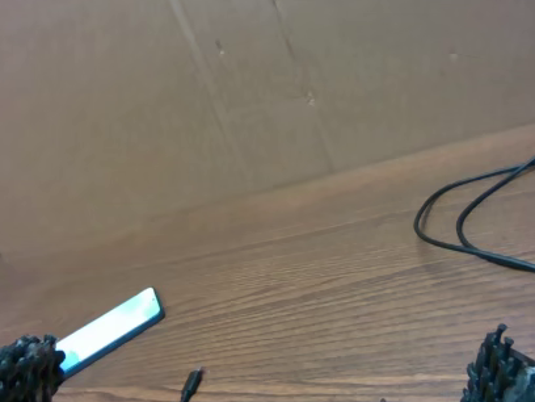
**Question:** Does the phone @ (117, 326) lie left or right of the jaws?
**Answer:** left

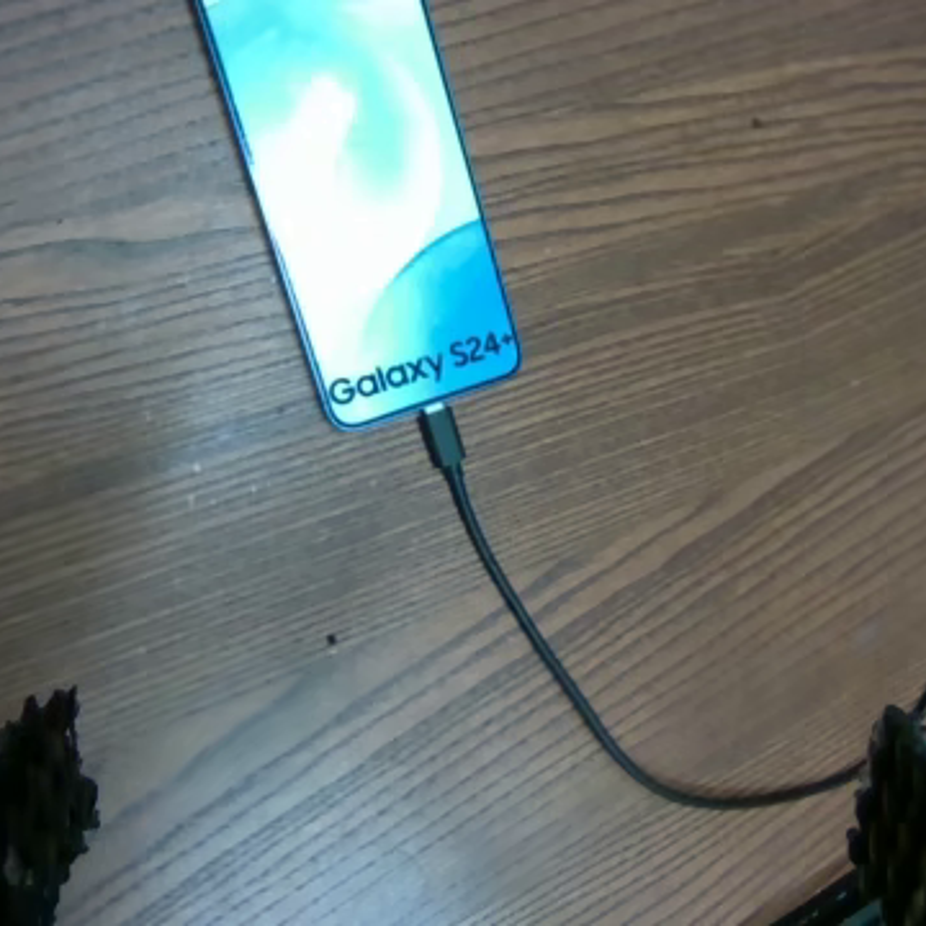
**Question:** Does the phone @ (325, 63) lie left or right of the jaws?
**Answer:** left

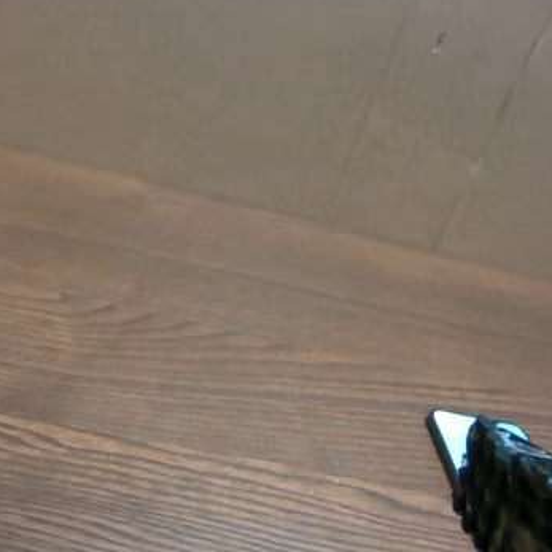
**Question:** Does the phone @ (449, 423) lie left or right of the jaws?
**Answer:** right

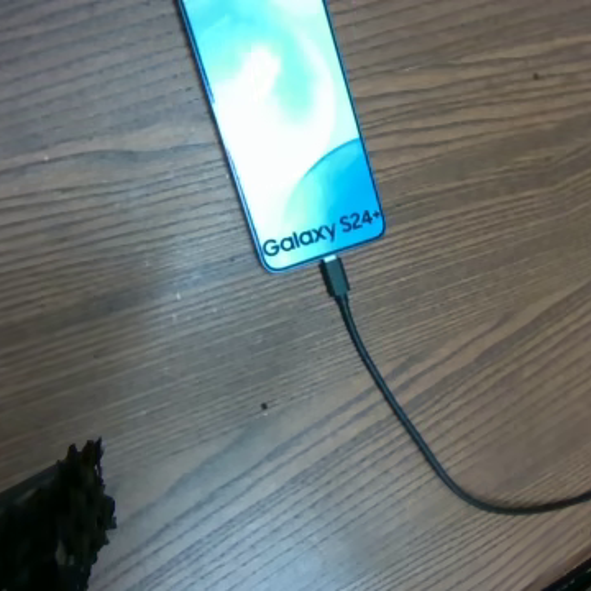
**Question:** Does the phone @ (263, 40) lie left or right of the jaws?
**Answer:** left

